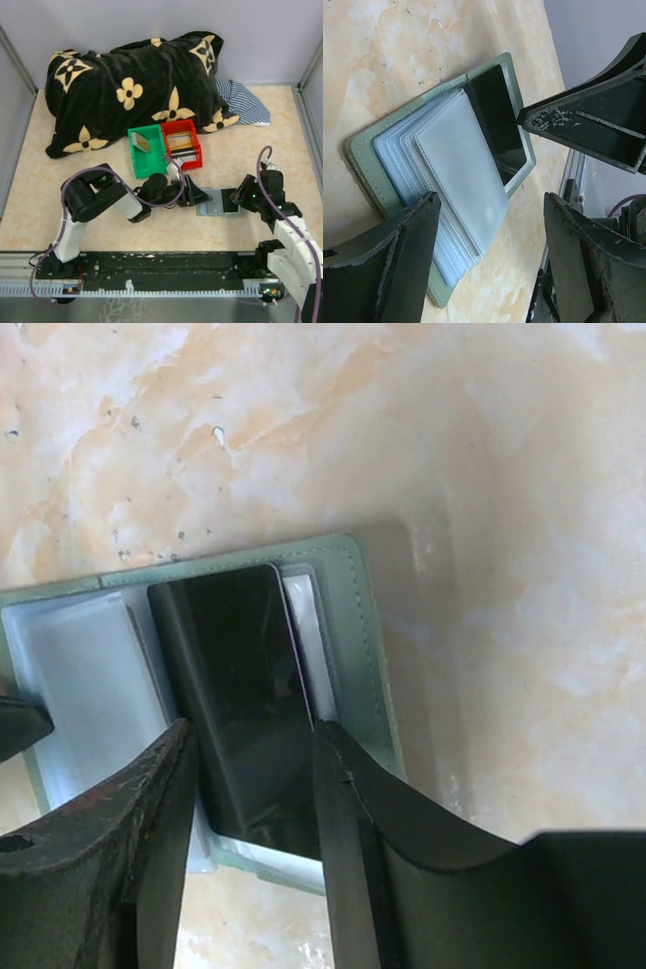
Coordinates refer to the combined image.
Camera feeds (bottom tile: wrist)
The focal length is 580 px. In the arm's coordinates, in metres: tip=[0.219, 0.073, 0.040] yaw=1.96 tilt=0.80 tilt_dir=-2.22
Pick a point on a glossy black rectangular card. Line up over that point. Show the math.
Glossy black rectangular card: at (233, 660)
Spot straight below the gripper: (284, 713)
Error right in the picture ≈ -0.016 m
Error up in the picture ≈ 0.014 m
Picture right, in the arm's axes = (cos(yaw), sin(yaw)) = (cos(1.96), sin(1.96)) = (-0.379, 0.925)
Picture up, in the arm's axes = (-sin(yaw), cos(yaw)) = (-0.925, -0.379)
Move = error right × picture right + error up × picture up = -0.016 × (-0.379, 0.925) + 0.014 × (-0.925, -0.379) = (-0.007, -0.020) m
New position = tip + move = (0.219, 0.073) + (-0.007, -0.020) = (0.212, 0.053) m
Length of the move = √((-0.007)² + (-0.020)²) = 0.021 m
Already lined up (within 0.02 m)? 0.021 ≥ 0.02, so no
